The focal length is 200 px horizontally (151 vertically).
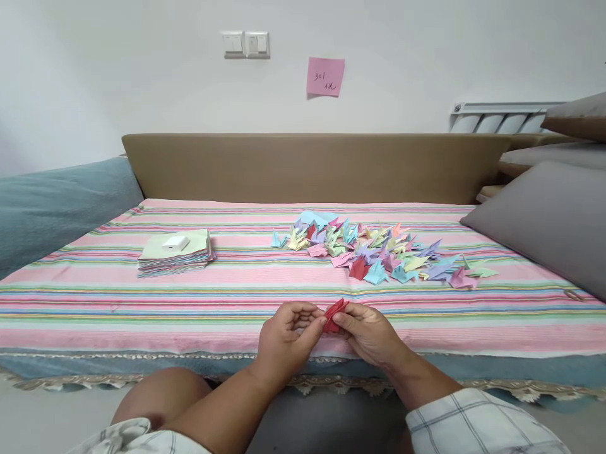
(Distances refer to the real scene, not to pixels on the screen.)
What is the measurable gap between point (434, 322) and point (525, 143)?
1.052 meters

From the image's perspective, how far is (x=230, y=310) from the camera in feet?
1.204

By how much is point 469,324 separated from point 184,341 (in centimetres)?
49.5

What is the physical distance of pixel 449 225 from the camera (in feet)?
2.359

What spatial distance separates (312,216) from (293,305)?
508 millimetres

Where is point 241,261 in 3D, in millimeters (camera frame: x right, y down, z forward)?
(-155, 114, 493)

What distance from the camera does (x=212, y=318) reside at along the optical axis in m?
0.351

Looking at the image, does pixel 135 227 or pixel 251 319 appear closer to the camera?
pixel 251 319

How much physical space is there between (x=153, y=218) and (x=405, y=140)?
43.38 inches

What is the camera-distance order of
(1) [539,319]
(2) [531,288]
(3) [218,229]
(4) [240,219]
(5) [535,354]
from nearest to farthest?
(5) [535,354], (1) [539,319], (2) [531,288], (3) [218,229], (4) [240,219]

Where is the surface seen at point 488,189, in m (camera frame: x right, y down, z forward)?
(0.732, -0.198, 0.838)

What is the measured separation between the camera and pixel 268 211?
80.3 centimetres

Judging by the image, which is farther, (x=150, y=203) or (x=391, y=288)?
(x=150, y=203)

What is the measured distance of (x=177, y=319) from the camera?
34.8 cm

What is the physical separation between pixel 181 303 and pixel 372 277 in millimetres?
390

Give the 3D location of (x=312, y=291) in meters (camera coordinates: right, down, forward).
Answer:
(0.018, 0.181, 0.421)

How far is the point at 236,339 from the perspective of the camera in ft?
1.104

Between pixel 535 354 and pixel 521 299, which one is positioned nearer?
pixel 535 354

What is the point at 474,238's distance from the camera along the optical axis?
63.4cm

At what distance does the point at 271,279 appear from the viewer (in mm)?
437

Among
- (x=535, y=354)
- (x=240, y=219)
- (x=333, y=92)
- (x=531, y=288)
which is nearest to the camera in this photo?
(x=535, y=354)

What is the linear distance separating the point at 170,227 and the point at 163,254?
28.0 cm

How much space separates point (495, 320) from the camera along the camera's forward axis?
0.369 m
